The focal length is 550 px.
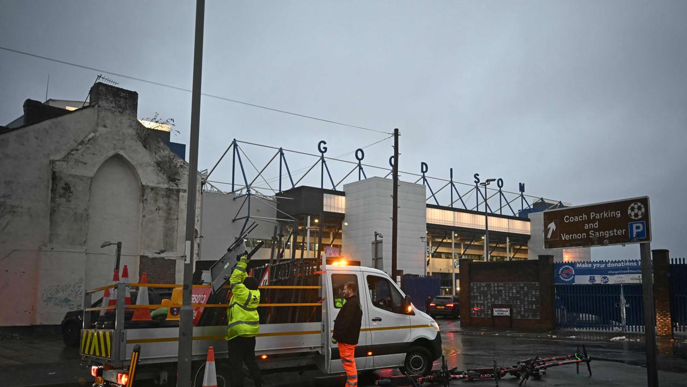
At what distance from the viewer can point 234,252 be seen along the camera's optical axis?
979 cm

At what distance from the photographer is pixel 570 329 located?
80.0 feet

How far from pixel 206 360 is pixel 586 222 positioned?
729cm

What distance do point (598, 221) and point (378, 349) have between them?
4.77 m

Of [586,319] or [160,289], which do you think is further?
[586,319]

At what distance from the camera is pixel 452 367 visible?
1287 cm

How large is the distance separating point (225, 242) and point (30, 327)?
27.0m

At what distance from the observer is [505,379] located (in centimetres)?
1110

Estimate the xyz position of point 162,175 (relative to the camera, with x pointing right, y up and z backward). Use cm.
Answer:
(-765, 76, -2317)

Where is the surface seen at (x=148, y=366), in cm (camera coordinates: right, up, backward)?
(-291, -259, -821)

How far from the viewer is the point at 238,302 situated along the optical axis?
28.2 feet

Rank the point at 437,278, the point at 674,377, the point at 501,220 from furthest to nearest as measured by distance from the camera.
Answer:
the point at 501,220
the point at 437,278
the point at 674,377

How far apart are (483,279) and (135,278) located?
16.0 metres

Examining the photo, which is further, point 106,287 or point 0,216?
point 0,216

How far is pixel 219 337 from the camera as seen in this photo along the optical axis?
8.99 metres

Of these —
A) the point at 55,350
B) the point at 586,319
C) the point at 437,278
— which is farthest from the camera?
the point at 437,278

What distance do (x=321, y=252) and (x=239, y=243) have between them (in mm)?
2057

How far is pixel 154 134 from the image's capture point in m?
23.3

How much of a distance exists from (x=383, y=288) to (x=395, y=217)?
14014 mm

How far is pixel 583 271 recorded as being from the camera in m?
24.0

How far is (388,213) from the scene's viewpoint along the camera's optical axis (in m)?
51.8

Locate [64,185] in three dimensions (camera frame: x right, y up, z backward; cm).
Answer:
(-1044, 29, -2050)

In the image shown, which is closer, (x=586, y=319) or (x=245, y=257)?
(x=245, y=257)
